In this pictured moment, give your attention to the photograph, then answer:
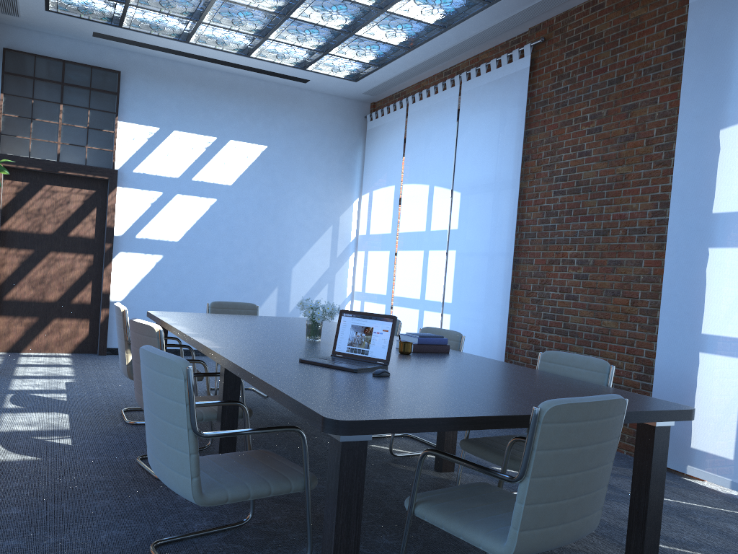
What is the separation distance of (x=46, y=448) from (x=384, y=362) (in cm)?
245

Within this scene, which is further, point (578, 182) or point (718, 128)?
point (578, 182)

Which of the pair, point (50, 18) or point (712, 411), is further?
point (50, 18)

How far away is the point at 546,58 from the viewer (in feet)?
20.9

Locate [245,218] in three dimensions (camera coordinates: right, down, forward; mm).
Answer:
(-1780, -1203, 9197)

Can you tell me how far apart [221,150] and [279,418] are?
483cm

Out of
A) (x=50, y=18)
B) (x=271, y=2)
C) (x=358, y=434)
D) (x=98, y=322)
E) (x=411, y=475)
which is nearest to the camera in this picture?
(x=358, y=434)

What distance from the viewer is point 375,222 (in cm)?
940

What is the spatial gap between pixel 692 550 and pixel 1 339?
7.88 meters

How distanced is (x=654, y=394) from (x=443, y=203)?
3.67m

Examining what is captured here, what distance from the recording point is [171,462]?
8.25 feet

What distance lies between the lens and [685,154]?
482 cm

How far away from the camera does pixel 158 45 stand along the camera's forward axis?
8.04 metres

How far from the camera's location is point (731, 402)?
4396 mm

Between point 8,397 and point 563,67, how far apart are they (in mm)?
5933

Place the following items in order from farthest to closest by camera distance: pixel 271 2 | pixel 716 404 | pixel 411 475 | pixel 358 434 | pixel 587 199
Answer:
pixel 271 2 > pixel 587 199 > pixel 716 404 > pixel 411 475 > pixel 358 434

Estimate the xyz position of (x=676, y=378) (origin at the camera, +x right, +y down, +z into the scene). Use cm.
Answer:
(231, 57, 479)

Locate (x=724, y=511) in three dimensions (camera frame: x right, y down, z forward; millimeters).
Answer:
(2228, 1305, 4001)

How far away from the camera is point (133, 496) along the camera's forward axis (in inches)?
136

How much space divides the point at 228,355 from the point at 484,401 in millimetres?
1441

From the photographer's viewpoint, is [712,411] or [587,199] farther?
[587,199]

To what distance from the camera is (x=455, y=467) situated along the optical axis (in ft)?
14.7

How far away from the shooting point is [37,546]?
110 inches
